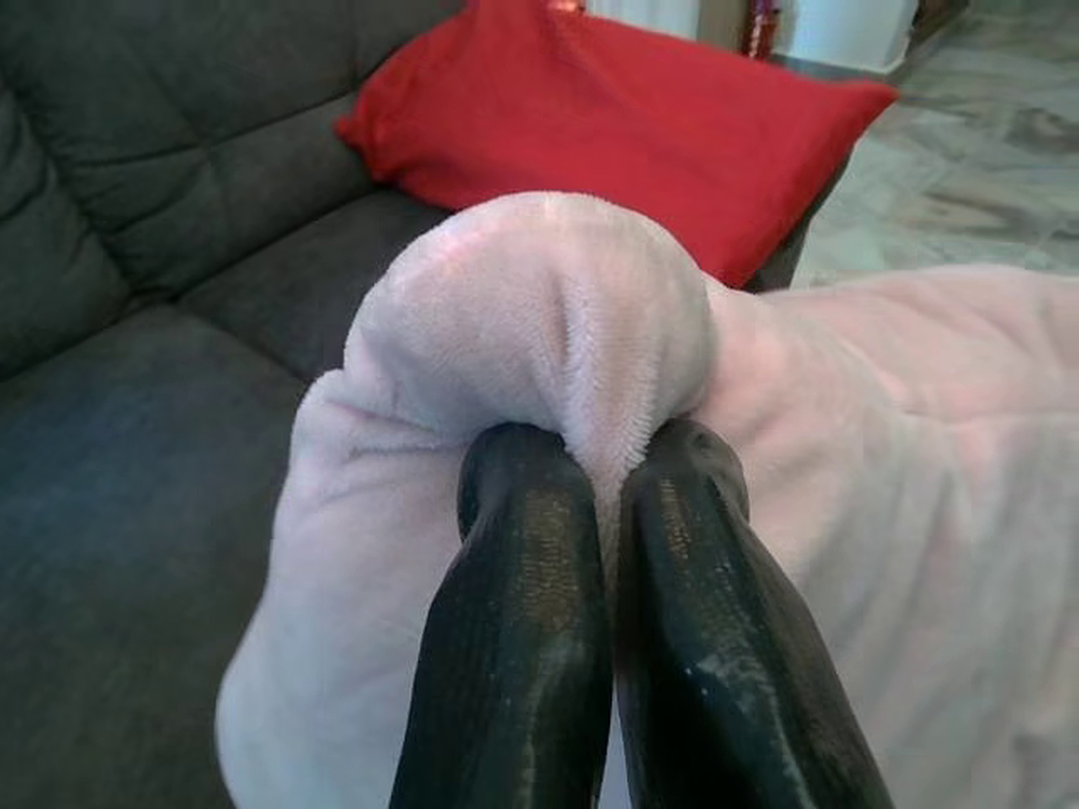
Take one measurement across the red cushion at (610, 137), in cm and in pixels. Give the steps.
Physical span ≈ 58.9 cm
Opposite edges: (370, 79), (819, 188)
Span in pixels = √((819 − 370)² + (188 − 79)²) = 462 px
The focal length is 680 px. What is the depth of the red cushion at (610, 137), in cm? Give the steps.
Distance = focal length × physical span / span in pixels = 680 × 58.9 / 462 = 86.7 cm
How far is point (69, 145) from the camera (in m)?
0.73
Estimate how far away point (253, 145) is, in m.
0.83
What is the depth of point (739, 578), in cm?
6.3
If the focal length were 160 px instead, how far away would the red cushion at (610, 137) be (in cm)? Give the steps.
Distance = focal length × physical span / span in pixels = 160 × 58.9 / 462 = 20.4 cm
